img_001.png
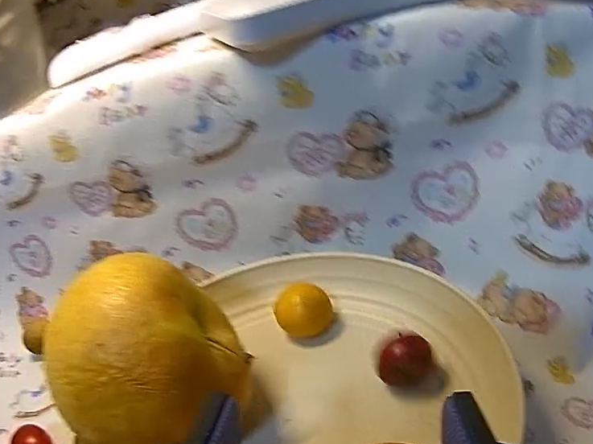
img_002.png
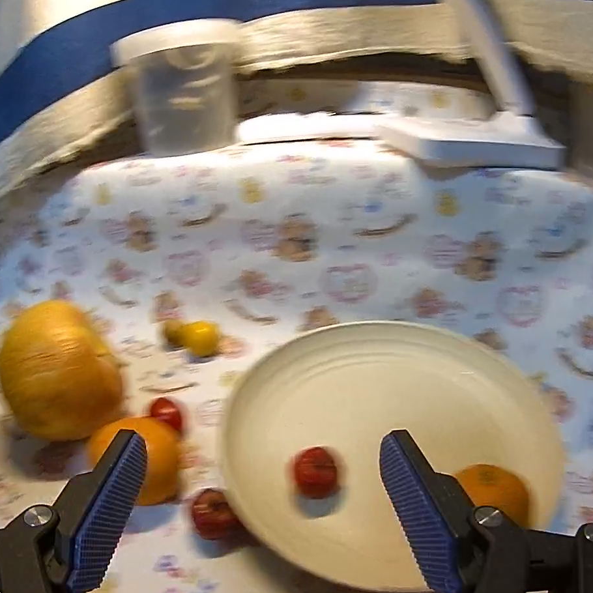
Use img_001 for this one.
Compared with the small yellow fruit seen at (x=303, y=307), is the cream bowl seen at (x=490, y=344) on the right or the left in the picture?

Right.

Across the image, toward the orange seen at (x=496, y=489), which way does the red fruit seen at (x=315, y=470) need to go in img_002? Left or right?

Right.

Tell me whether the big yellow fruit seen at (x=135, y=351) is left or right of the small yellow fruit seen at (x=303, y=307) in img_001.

Left.

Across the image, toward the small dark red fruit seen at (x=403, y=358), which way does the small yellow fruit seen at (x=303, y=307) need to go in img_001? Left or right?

Right.

